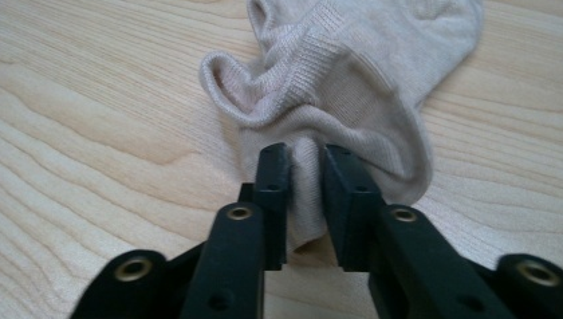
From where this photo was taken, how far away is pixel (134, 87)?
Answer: ~6.0 in.
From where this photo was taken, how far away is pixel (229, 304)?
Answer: ~1.9 in.
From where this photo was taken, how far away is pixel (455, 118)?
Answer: ~5.1 in.
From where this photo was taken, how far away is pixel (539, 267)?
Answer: ~2.2 in.
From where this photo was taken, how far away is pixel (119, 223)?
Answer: ~4.7 in.
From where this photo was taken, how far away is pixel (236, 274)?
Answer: ~2.1 in.
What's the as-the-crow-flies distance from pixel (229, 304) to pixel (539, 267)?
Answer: ~2.4 in.
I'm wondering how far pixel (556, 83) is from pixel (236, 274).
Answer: ~6.6 in.
